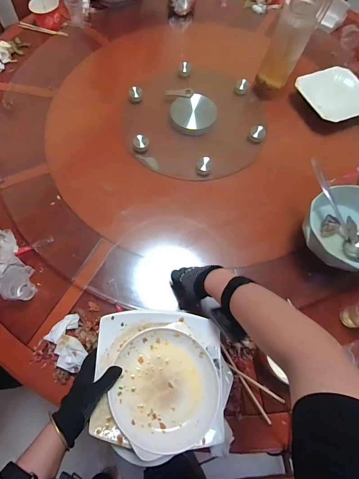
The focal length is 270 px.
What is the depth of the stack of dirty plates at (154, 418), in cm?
49.0
